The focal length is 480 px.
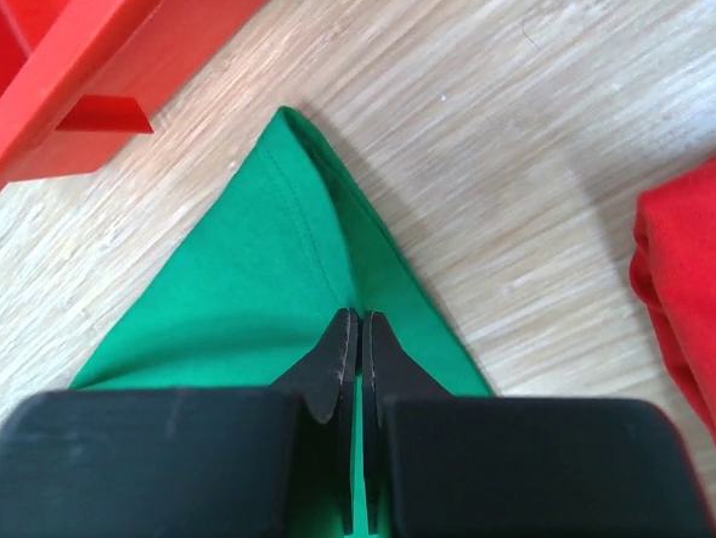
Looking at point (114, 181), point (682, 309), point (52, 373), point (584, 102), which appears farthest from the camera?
point (52, 373)

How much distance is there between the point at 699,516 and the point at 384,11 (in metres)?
0.190

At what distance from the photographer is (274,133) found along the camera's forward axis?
20.6cm

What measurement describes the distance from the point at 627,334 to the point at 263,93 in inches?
6.99

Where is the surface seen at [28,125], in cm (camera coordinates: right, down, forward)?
(-11.4, -4.9, 16.6)

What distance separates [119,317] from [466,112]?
22.8 cm

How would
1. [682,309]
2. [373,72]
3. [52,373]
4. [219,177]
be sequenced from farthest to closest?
[52,373]
[219,177]
[373,72]
[682,309]

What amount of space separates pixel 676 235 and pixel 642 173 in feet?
0.159

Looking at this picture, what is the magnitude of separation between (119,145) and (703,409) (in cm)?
27.2

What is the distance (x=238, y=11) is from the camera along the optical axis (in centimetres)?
19.2

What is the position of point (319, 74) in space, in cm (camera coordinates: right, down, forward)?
(-1.6, -8.1, 19.8)

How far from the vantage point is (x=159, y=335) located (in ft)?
0.854

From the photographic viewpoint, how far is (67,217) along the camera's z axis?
28.6cm

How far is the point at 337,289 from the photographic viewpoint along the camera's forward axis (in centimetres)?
19.7

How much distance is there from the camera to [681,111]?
14.8 cm

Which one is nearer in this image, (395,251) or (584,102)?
(584,102)

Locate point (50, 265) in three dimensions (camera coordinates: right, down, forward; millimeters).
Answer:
(-194, -2, 303)

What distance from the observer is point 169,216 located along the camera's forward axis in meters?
0.250

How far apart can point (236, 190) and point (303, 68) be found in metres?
0.062

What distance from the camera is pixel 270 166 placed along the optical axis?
0.211 meters

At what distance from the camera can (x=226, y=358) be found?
0.802 feet

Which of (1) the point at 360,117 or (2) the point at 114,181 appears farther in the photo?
(2) the point at 114,181

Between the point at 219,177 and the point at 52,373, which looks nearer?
the point at 219,177
